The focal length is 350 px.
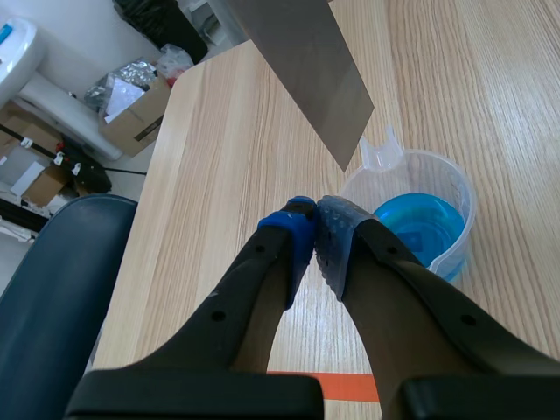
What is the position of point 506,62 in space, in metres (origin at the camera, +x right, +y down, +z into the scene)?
(0.225, -0.155, 0.344)

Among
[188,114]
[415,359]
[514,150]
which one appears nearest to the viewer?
[415,359]

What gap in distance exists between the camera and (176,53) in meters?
2.00

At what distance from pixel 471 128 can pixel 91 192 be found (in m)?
1.98

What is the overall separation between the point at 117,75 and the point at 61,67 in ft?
1.18

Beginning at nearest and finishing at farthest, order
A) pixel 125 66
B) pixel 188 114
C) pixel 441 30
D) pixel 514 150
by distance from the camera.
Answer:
1. pixel 514 150
2. pixel 441 30
3. pixel 188 114
4. pixel 125 66

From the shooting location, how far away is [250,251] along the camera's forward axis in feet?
0.31

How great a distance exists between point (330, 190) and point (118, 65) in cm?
232.2

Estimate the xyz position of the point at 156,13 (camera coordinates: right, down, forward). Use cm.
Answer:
(-73.0, -116.8, 196.0)

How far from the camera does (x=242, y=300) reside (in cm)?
7.4

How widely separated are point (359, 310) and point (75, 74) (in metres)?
2.52

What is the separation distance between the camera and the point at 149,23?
6.471ft

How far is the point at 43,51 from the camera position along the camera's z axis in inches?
70.46

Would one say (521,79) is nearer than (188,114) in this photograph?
Yes

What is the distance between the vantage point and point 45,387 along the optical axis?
1.498 feet

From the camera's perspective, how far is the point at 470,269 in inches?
10.86

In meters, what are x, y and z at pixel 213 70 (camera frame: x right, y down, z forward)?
(-0.127, -0.265, 0.622)

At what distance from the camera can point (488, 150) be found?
1.023 feet

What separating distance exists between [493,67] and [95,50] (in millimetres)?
2370

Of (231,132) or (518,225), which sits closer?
(518,225)

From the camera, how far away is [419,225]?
297 millimetres

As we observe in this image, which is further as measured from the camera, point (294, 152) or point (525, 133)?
point (294, 152)

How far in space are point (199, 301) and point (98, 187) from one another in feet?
5.81
